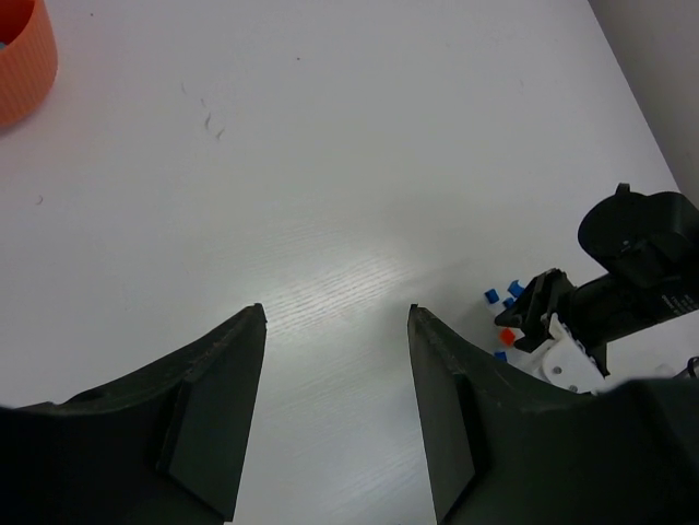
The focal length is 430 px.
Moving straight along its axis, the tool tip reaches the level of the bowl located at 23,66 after 9 inches.
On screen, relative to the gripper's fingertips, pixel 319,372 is lower.
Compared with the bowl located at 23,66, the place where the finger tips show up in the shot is lower.
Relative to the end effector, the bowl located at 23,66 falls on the left.
